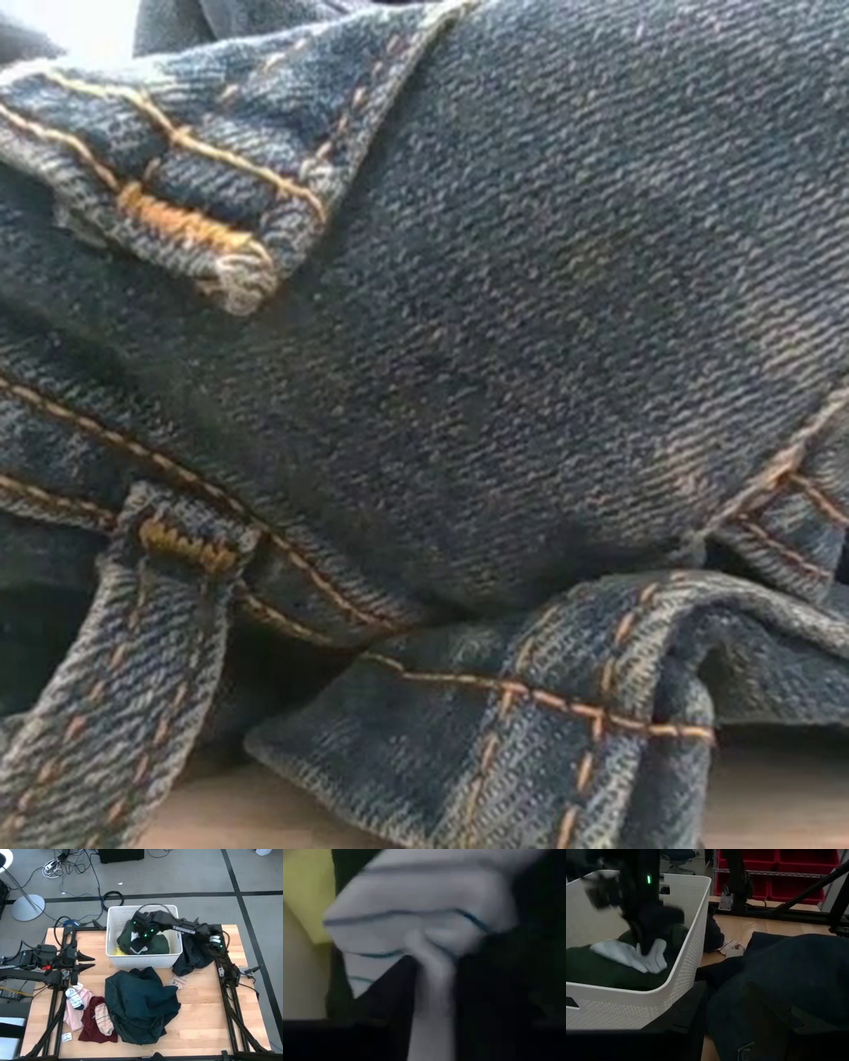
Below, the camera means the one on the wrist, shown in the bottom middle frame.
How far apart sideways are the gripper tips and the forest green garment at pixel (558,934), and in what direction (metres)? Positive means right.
0.049
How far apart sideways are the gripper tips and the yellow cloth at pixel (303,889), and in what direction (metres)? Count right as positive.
-0.090
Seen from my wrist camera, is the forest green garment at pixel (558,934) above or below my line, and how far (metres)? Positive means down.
-0.013
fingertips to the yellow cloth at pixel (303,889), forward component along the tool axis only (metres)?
0.088
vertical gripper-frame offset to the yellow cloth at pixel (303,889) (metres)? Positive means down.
-0.009
